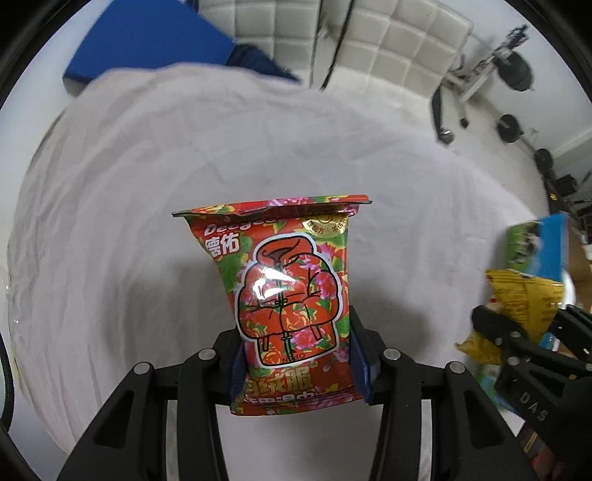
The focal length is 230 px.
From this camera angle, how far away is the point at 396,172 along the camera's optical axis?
22.7 centimetres

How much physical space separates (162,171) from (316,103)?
19.4 centimetres

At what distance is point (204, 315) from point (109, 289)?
120 millimetres

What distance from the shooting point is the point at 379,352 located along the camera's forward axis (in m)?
0.077

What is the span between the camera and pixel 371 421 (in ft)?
0.614

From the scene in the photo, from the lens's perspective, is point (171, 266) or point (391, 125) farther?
point (391, 125)

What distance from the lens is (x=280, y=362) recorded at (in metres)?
0.087

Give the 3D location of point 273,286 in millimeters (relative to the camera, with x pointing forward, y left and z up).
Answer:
(89, 9, -14)

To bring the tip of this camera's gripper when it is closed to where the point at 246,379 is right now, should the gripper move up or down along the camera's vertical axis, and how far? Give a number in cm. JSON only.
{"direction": "down", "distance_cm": 2.1}

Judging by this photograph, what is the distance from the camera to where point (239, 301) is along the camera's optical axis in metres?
0.087

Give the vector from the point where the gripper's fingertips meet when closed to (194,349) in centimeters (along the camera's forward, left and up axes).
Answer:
(5.5, 9.7, -5.9)

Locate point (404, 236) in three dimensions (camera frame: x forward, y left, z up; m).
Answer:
(0.218, -0.111, 0.015)

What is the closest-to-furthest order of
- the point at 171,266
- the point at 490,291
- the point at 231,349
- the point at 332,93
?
the point at 231,349
the point at 171,266
the point at 490,291
the point at 332,93

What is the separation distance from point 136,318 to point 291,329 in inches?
7.47

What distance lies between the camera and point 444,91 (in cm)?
125.0

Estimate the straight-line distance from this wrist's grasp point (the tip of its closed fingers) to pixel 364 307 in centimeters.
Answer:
10.0

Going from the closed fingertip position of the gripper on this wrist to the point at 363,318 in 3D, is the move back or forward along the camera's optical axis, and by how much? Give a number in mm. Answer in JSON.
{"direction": "forward", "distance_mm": 74}

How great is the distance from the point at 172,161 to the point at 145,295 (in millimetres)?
144

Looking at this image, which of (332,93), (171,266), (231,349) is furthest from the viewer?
(332,93)

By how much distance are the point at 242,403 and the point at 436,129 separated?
4.708 ft

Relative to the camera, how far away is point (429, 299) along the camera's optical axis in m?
0.212

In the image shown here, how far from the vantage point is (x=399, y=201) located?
22.3cm

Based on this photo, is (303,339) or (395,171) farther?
(395,171)

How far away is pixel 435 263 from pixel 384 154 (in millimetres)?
135

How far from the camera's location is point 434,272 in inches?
8.52

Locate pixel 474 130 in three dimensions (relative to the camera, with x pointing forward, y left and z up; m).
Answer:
(1.210, -1.419, 0.963)

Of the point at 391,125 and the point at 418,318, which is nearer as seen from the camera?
the point at 418,318
